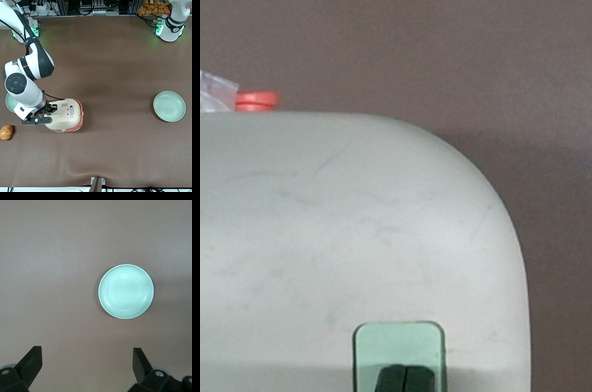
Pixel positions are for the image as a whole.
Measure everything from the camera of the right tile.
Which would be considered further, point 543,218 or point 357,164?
point 543,218

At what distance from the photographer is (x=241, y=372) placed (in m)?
0.164

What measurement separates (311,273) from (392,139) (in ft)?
0.160

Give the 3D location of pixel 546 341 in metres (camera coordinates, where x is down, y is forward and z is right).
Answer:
(0.090, 0.339, 0.092)

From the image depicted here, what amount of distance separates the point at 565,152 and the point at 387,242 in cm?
19.9

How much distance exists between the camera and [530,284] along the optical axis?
33.7 centimetres

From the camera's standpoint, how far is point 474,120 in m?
0.331

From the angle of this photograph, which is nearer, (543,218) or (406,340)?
(406,340)

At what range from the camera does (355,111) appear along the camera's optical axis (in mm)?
338

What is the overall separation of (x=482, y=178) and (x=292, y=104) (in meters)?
0.189

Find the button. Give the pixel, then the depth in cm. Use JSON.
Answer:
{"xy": [399, 346], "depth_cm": 16.1}

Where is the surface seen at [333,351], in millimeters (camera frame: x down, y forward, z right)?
(44, 162, -17)

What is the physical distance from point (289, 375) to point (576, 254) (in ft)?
0.721

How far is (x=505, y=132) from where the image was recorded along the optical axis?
1.083 feet

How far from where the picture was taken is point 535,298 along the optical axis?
337 millimetres

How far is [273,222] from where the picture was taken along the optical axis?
163 mm

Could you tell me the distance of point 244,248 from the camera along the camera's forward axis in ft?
0.534
